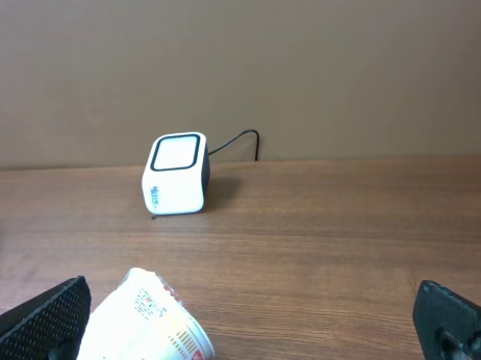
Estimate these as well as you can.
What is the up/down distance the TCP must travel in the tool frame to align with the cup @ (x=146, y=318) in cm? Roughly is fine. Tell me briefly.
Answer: Offset is 12 cm down.
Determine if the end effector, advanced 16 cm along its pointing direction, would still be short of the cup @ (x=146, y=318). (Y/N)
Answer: N
